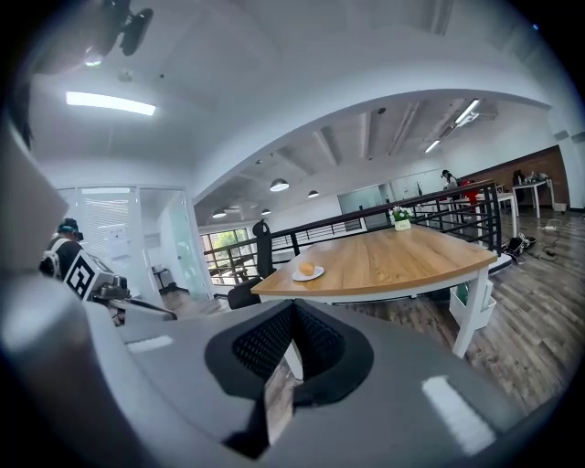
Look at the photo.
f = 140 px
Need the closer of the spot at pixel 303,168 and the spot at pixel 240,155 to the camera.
the spot at pixel 240,155
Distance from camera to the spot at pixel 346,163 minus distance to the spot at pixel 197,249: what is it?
approx. 3.44m
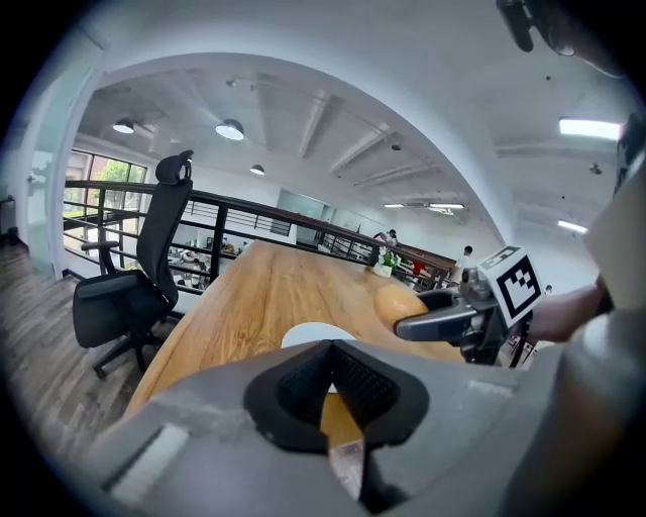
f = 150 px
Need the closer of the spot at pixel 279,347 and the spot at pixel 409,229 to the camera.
the spot at pixel 279,347
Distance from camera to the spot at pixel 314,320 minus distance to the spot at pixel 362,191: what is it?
approx. -5.97m
